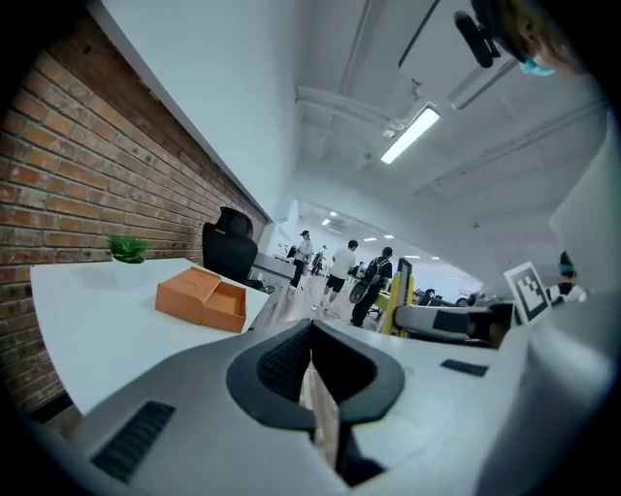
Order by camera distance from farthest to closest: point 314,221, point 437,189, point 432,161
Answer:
point 314,221 → point 437,189 → point 432,161

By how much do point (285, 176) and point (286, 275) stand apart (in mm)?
1956

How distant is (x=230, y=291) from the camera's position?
1.901ft

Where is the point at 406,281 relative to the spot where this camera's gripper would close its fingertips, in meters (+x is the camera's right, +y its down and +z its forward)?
(0.107, -0.013, 0.047)

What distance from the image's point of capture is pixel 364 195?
10.492ft

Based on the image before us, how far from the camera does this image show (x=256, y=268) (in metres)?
1.511

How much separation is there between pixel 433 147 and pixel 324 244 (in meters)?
3.982

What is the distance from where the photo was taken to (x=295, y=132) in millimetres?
2016

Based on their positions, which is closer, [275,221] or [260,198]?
[260,198]

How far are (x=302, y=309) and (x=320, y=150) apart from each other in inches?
130.48

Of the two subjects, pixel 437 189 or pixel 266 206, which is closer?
pixel 266 206

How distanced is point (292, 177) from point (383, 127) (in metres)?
2.125

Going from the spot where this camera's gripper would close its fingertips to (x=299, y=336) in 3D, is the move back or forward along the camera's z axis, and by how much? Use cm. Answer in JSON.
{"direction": "back", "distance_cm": 2.2}

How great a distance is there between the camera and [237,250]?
898 mm

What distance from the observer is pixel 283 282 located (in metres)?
1.530

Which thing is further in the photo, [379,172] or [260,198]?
[379,172]

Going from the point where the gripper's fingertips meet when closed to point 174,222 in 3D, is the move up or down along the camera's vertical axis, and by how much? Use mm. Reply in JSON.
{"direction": "up", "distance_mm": 221}

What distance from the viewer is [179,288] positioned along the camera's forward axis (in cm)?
33.7

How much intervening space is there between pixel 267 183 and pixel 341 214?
1.895 m

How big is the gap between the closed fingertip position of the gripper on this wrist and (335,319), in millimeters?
3008

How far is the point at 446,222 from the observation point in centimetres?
337.2

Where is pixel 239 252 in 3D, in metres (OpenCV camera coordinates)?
(-0.462, 0.027, 0.900)

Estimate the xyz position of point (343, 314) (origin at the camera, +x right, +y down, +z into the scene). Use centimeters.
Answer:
(76.0, 150.1, 311.7)

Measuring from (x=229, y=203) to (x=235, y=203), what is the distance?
11.6 centimetres

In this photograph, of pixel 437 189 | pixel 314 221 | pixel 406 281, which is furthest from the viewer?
pixel 314 221

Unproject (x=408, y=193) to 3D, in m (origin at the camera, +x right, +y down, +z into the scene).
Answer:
(2.567, -1.439, 3.281)

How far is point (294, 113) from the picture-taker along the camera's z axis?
1612 millimetres
